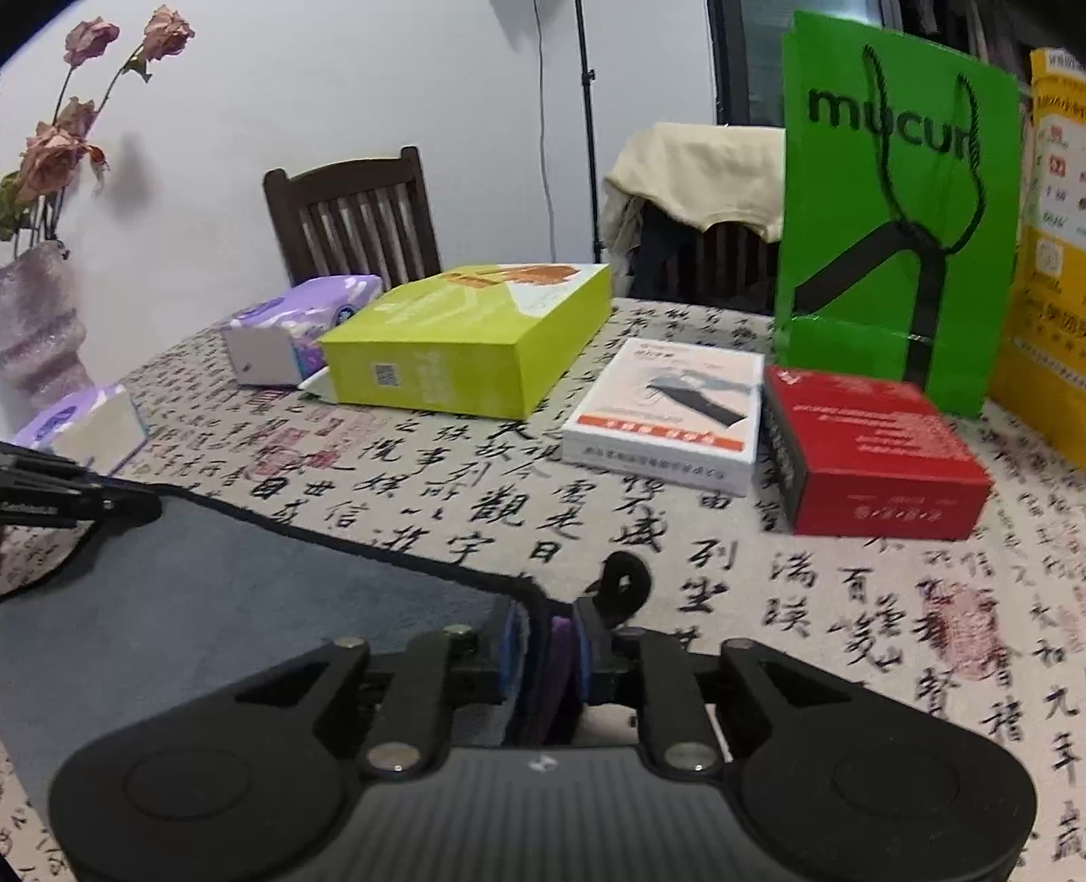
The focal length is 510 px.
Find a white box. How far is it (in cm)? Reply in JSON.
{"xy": [671, 421], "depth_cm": 25.0}
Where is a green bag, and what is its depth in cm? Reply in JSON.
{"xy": [890, 203], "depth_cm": 22.7}
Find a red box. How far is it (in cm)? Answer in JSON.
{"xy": [875, 454], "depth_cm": 19.4}
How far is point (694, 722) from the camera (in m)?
0.06
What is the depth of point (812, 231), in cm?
26.8
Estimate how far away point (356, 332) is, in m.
0.32
